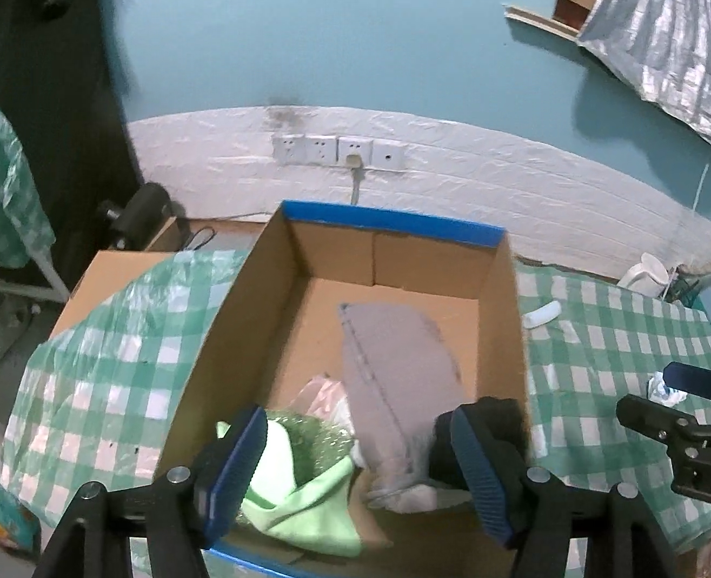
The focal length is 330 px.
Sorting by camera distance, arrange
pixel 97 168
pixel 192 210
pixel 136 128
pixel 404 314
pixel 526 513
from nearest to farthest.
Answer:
pixel 526 513 < pixel 404 314 < pixel 97 168 < pixel 136 128 < pixel 192 210

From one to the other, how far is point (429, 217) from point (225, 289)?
0.257m

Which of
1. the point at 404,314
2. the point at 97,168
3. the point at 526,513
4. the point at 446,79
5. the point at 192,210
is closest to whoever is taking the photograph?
the point at 526,513

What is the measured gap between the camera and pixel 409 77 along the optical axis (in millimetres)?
623

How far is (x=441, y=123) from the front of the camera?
0.694 metres

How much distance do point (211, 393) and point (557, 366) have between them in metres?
0.366

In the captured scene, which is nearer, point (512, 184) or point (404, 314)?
point (404, 314)

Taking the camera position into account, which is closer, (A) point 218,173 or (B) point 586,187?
(B) point 586,187

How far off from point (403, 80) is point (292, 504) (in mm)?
773

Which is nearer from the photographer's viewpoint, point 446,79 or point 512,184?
point 446,79

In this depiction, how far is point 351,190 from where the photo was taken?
874mm

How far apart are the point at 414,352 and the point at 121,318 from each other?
14.05 inches

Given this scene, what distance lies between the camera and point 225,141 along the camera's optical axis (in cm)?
79.6

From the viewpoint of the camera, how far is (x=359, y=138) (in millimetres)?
758

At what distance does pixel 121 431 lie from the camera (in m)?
0.269

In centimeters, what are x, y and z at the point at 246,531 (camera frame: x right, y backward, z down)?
(-8.5, -19.5, 18.5)

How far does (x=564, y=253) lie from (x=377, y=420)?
0.945 metres

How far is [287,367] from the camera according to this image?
32.3 centimetres

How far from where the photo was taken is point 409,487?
174 mm

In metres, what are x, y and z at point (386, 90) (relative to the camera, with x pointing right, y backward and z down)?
(0.068, -0.656, -0.455)

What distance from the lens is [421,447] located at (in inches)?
7.80

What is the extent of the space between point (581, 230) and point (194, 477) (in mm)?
1056

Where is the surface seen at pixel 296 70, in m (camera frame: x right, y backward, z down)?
(-0.134, -0.639, -0.510)
